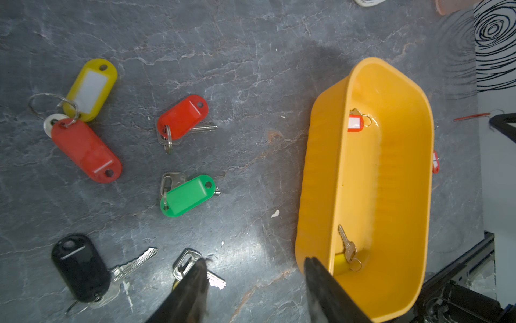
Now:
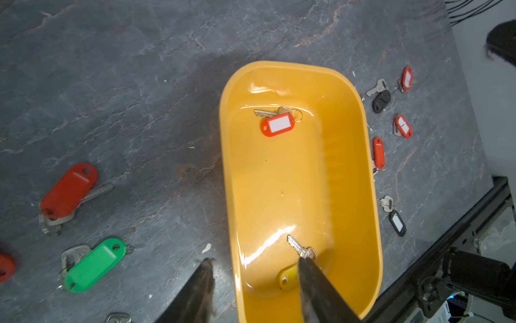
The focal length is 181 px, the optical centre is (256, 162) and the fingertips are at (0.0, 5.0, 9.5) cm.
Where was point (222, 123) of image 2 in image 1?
[348, 96]
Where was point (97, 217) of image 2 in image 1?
[198, 151]
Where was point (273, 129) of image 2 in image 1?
[348, 125]
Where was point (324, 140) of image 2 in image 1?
[381, 150]
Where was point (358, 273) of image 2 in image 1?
[397, 273]
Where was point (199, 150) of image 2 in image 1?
[288, 122]
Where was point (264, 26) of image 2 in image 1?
[355, 35]
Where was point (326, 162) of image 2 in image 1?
[379, 170]
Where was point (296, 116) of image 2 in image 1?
[365, 121]
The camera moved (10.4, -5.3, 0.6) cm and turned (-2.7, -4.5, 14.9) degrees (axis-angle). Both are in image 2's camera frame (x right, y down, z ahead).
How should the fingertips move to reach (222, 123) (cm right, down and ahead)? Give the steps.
Same point in image 1: (348, 96)
Lens distortion: small
Corrected for the turn = (348, 96) rotated by (2.7, 4.5, -14.9) degrees = (346, 58)
Shift in x = 346 - 222 = 124 px
Pixels from centre = 346 - 256 = 90 px
Depth = (focal length * move right - pixels from centre * move ahead) / shift = (181 * 10.4 - 90 * 0.6) / 124 = (1882.4 - 54) / 124 = 1828.4 / 124 = 14.7 cm
Right of the camera ≈ -2.8 cm
Down from the camera ≈ -3.0 cm
Offset = (right, down, depth) - fingertips = (-2.8, -3.0, 14.7) - (0.0, 5.0, 9.5) = (-2.8, -8.0, 5.2) cm
Would closing now pinch that exact spot? no
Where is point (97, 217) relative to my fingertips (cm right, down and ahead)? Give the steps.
Same point in image 1: (198, 151)
Lens distortion: small
Corrected for the turn = (198, 151) rotated by (2.7, 4.5, -14.9) degrees = (211, 156)
Shift in x = 211 - 97 = 114 px
Pixels from centre = 211 - 256 = -45 px
Depth = (focal length * move right - pixels from centre * move ahead) / shift = (181 * 10.4 - (-45) * 0.6) / 114 = (1882.4 - (-27)) / 114 = 1909.4 / 114 = 16.7 cm
Right of the camera ≈ -14.7 cm
Down from the camera ≈ 4.8 cm
Offset = (right, down, depth) - fingertips = (-14.7, 4.8, 16.7) - (0.0, 5.0, 9.5) = (-14.7, -0.2, 7.2) cm
Would closing now pinch that exact spot? no
